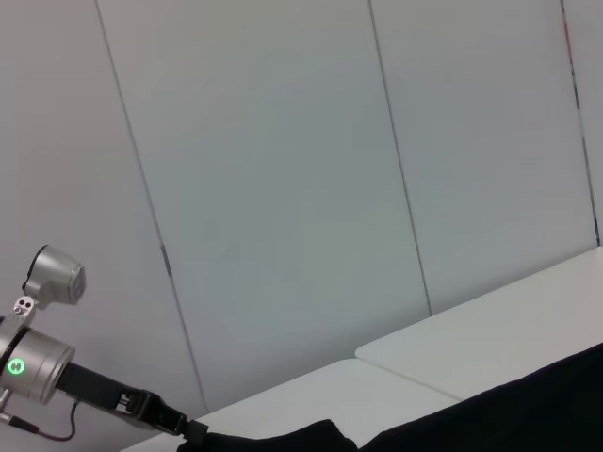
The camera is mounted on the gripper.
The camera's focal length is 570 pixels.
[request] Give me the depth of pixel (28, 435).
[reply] 710 mm
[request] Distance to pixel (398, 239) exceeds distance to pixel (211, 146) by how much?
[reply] 132 mm
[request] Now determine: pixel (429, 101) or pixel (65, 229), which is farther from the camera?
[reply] pixel (429, 101)
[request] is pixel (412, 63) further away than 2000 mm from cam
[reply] no
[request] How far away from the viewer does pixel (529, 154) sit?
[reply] 1018 mm
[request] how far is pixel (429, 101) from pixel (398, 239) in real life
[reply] 230 mm
